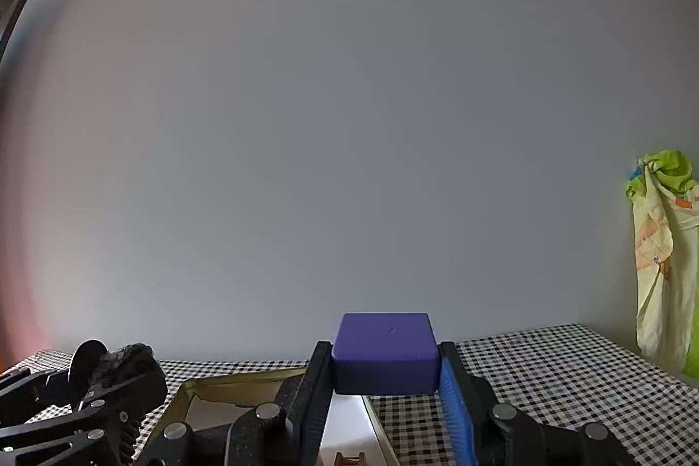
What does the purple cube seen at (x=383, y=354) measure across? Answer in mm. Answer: 38 millimetres
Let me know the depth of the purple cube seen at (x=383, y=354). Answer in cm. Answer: 11.2 centimetres
